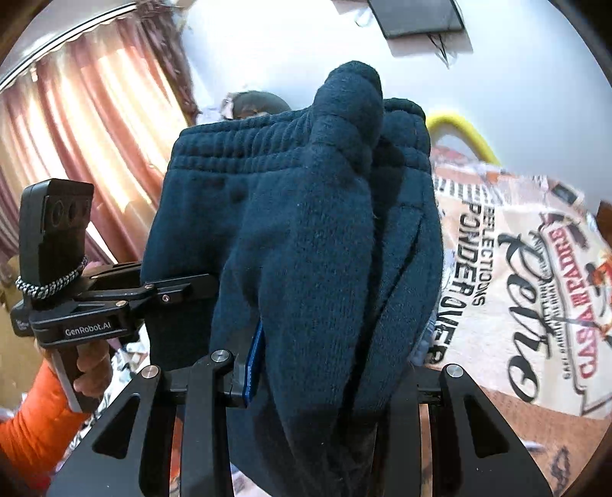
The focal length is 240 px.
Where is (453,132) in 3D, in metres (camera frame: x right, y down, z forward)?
(0.772, -0.605, 0.870)

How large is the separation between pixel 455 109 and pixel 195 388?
1315 mm

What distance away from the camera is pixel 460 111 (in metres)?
0.783

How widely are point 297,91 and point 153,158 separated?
1.050 m

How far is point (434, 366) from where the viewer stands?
213 mm

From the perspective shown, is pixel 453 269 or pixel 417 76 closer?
pixel 453 269

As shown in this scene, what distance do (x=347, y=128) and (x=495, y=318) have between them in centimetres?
29.8

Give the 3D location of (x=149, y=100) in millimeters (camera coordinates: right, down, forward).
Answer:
(-1079, -1120, 1184)

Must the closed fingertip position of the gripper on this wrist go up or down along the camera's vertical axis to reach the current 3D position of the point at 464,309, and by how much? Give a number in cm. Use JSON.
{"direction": "down", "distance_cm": 3.7}

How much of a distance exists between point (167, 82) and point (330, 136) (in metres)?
2.025

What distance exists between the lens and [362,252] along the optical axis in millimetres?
69

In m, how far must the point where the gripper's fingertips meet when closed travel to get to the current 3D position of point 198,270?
0.073

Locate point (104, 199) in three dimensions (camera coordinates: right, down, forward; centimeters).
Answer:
(-121.5, -34.3, 107.7)

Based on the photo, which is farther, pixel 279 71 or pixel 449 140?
pixel 279 71

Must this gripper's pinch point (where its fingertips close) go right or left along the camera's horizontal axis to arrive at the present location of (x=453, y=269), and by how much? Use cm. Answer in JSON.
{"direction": "right", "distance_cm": 24.7}

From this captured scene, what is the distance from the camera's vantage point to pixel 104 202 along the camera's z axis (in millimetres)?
1086

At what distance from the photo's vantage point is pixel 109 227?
45.30 inches

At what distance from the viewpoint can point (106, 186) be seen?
1.073 meters

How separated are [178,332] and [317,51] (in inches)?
56.93

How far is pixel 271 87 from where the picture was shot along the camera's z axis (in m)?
1.283

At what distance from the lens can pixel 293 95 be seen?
1.259 metres

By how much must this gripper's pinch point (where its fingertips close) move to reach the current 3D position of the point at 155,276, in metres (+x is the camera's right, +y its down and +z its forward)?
(-0.100, -0.021, 0.012)

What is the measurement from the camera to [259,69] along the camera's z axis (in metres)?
1.211

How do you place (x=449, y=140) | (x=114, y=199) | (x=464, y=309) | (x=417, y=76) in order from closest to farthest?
(x=464, y=309), (x=417, y=76), (x=449, y=140), (x=114, y=199)

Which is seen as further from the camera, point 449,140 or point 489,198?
point 449,140

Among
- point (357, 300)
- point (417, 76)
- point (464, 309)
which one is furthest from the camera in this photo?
point (417, 76)

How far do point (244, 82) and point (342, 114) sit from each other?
179.7cm
